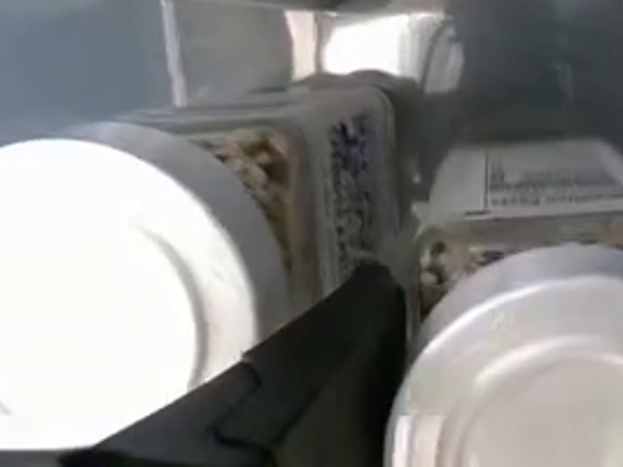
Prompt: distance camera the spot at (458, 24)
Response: 0.188 metres

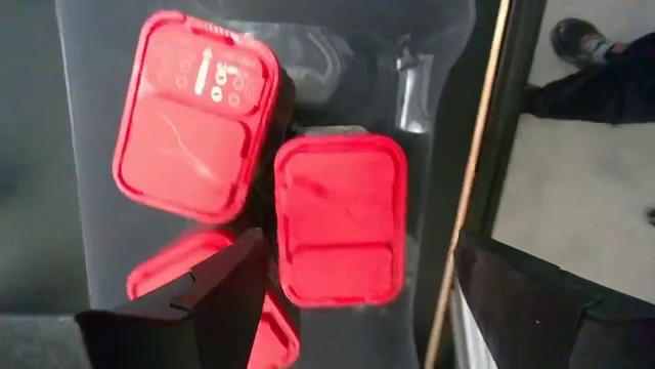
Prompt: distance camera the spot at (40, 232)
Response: 0.212 metres

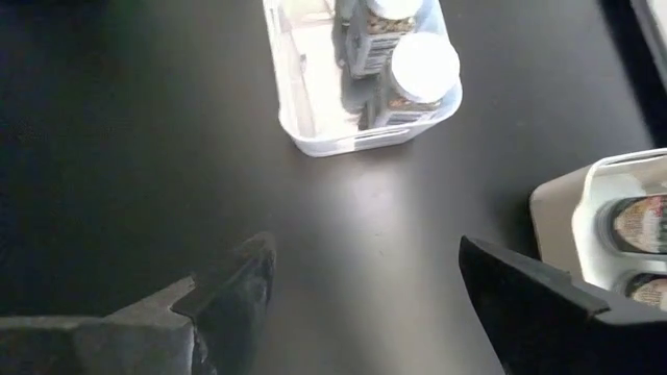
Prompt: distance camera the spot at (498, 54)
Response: 0.356 metres

